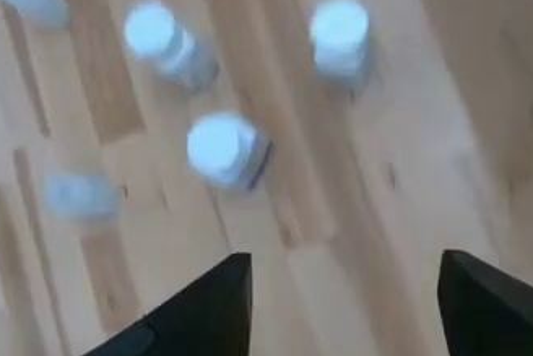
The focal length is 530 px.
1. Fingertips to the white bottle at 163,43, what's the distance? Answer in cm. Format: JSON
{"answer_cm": 32.1}
